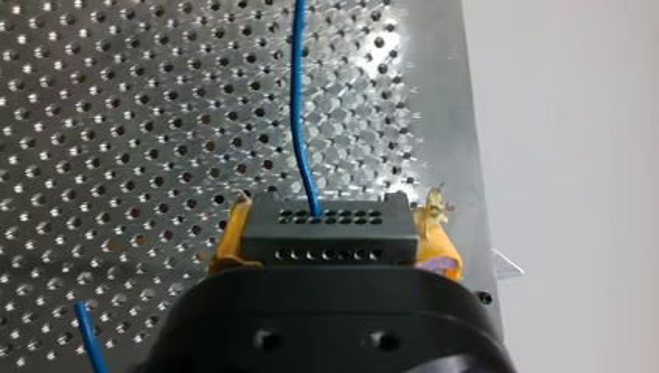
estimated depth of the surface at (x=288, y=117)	36.5 cm
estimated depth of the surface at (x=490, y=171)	41.4 cm
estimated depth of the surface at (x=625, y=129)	44.1 cm
